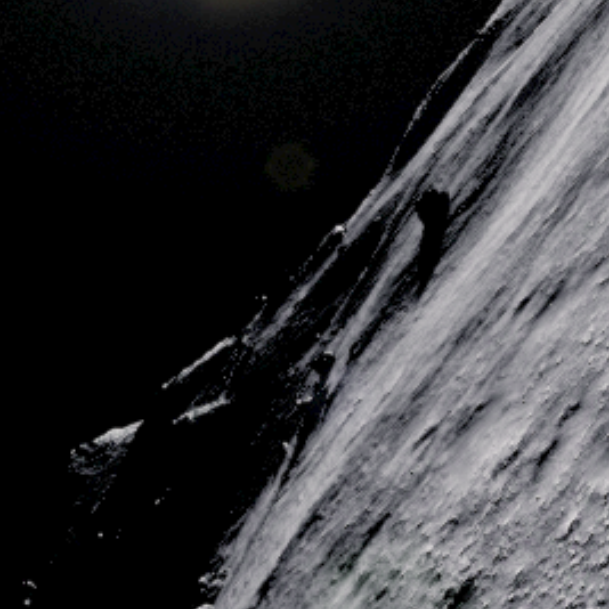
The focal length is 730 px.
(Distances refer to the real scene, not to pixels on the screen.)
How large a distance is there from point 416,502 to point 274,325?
54228mm

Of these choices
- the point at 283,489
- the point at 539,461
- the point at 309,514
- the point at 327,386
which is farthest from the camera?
the point at 327,386

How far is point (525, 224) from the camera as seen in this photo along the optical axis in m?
13.5

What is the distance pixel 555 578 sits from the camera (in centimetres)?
463

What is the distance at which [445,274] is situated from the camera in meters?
21.9

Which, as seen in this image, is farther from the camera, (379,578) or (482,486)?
(379,578)

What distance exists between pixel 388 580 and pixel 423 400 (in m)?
4.72

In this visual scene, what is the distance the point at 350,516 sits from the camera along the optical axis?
12.1m

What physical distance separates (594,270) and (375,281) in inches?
1230

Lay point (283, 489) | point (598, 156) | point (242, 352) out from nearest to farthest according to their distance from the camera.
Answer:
point (598, 156) → point (283, 489) → point (242, 352)

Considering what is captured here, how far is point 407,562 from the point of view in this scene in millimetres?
7676

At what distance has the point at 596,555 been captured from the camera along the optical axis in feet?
14.2

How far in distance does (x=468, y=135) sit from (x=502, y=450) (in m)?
31.2

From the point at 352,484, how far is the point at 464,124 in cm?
3193

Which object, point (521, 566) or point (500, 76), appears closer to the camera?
point (521, 566)

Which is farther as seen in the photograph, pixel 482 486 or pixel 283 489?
pixel 283 489

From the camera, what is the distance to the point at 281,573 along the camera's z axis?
15.4 meters

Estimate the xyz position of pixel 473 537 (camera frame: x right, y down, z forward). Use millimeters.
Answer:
(1459, 1970, 6344)

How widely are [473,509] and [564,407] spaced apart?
1344mm

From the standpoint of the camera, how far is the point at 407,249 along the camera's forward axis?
108 ft

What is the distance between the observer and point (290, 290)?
229 feet

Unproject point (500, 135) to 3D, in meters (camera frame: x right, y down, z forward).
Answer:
(7.64, -6.59, 27.79)

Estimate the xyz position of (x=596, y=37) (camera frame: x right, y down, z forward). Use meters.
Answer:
(9.10, -8.32, 22.09)
